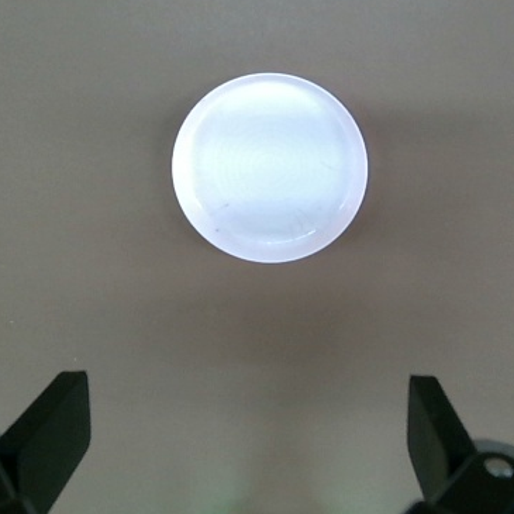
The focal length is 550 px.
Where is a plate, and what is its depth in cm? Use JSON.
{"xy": [269, 166], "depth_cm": 53.0}
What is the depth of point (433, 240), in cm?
55.4
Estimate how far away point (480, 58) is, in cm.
50.4
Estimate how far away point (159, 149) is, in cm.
53.1
